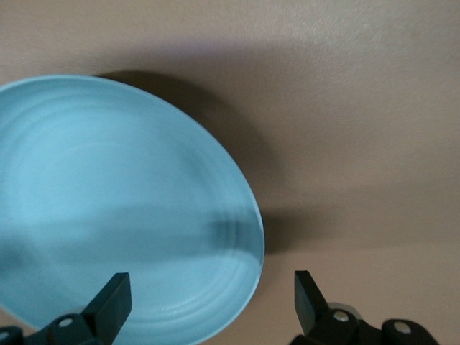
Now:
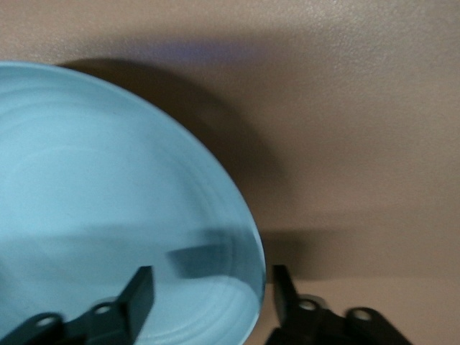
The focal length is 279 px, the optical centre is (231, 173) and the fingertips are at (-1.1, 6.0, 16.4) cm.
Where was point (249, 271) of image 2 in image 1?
[250, 244]
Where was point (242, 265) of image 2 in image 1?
[245, 241]
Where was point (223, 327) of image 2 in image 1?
[227, 294]
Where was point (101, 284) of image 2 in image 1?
[120, 262]
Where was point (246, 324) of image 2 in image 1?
[247, 291]
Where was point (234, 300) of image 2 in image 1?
[238, 270]
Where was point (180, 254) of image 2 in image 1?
[190, 233]
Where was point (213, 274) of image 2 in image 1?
[219, 249]
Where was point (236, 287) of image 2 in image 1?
[239, 259]
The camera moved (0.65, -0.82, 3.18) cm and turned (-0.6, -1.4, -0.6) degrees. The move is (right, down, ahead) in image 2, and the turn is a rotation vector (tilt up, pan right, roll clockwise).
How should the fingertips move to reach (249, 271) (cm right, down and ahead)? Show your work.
Same point in image 1: (250, 244)
Lens distortion: small
Without the rotation = (250, 244) rotated by (0.6, 1.4, 0.6) degrees = (256, 241)
Parallax in y = 241 - 271 = -30 px
Pixels from centre = 241 - 173 = 68 px
Depth = (focal length · move down - pixels from centre · move ahead) / parallax = (279 · (-0.82) - 68 · 3.18) / (-30) = (-228.78 - 216.24) / (-30) = -445.02 / (-30) = 14.8 cm
Right of the camera = (x - centre x) · depth / focal length = (249 - 231) · 14.8 / 279 = 1.0 cm
Down from the camera = (y - centre y) · depth / focal length = (271 - 173) · 14.8 / 279 = 5.2 cm
From the fingertips = (right, down, depth) - fingertips = (1.0, 5.2, 14.8) - (-1.1, 6.0, 16.4) = (2.1, -0.8, -1.6) cm
Would the fingertips close on that exact spot? yes
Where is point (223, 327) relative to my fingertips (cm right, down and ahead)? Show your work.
Same point in image 1: (227, 294)
Lens distortion: small
Without the rotation = (227, 294) rotated by (0.6, 1.4, 0.6) degrees = (233, 291)
Parallax in y = 291 - 327 = -36 px
Pixels from centre = 291 - 173 = 118 px
Depth = (focal length · move down - pixels from centre · move ahead) / parallax = (279 · (-0.82) - 118 · 3.18) / (-36) = (-228.78 - 375.24) / (-36) = -604.02 / (-36) = 16.8 cm
Right of the camera = (x - centre x) · depth / focal length = (223 - 231) · 16.8 / 279 = -0.5 cm
Down from the camera = (y - centre y) · depth / focal length = (327 - 173) · 16.8 / 279 = 9.3 cm
From the fingertips = (right, down, depth) - fingertips = (-0.5, 9.3, 16.8) - (-1.1, 6.0, 16.4) = (0.6, 3.3, 0.4) cm
Would the fingertips close on that exact spot? no
